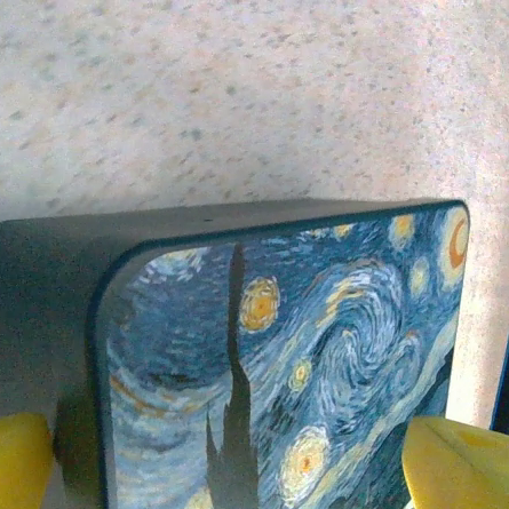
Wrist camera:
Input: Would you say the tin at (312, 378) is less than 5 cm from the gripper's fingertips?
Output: Yes.
